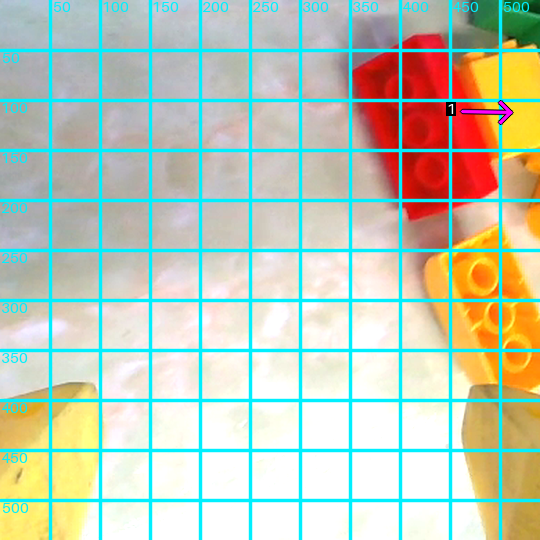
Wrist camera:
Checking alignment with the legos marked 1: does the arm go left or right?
right
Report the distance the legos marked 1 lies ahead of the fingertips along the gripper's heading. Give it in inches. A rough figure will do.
5 inches
